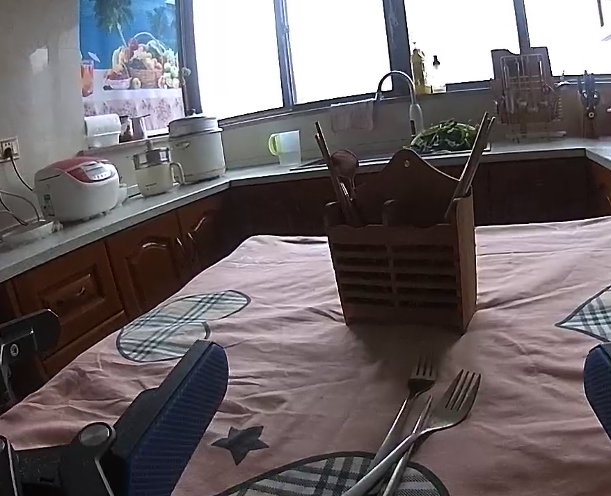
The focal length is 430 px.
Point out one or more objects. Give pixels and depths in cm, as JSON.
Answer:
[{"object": "forks", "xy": [394, 451], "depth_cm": 26.9}, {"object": "pink cloth", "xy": [533, 437], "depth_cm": 23.8}, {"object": "desk", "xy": [568, 472], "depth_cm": 20.1}, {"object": "wooden utensil holder", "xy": [405, 274], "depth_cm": 42.8}]

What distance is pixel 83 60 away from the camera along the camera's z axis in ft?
5.847

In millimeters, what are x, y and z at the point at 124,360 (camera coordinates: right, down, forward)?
(-218, 132, 464)

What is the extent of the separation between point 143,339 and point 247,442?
10.25 inches

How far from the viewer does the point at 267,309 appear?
1.825ft

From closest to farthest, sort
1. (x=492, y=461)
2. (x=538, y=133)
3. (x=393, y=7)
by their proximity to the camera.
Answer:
1. (x=492, y=461)
2. (x=538, y=133)
3. (x=393, y=7)

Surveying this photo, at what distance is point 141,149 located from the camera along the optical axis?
181.5 cm

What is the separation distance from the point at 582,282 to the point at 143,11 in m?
2.565

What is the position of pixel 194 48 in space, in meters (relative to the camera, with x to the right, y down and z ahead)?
(-0.777, -1.255, 2.514)

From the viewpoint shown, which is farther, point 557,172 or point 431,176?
point 557,172

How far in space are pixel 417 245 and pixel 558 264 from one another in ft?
0.787

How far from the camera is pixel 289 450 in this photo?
0.970 feet

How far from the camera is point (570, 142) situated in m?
1.350

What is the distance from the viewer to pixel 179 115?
2.532m

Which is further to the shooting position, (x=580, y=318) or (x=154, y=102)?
(x=154, y=102)

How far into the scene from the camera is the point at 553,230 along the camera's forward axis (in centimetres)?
63.0

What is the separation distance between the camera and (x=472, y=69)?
75.93 inches

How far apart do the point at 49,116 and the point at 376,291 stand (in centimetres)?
171.7
